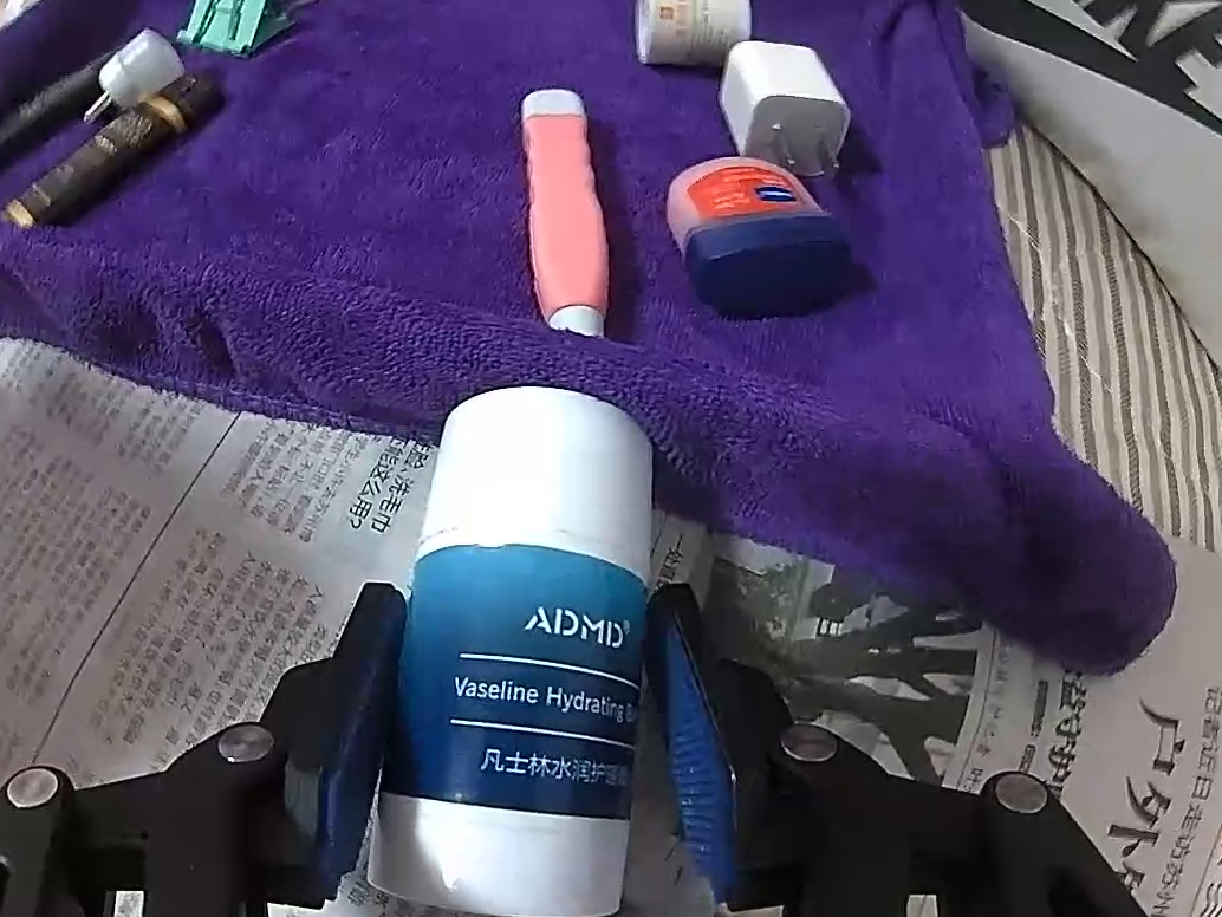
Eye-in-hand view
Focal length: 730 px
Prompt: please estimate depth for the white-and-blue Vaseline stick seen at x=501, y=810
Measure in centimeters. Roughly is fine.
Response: Depth: 8 centimeters.

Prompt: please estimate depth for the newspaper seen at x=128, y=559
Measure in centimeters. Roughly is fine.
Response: Depth: 13 centimeters.

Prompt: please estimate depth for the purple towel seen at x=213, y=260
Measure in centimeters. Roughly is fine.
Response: Depth: 12 centimeters.

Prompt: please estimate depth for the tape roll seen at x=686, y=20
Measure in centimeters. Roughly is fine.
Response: Depth: 19 centimeters.

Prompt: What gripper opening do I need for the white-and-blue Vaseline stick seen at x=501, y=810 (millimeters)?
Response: Somewhere near 33 millimeters.

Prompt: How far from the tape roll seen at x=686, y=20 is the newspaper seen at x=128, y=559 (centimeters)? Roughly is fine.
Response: Just about 20 centimeters.

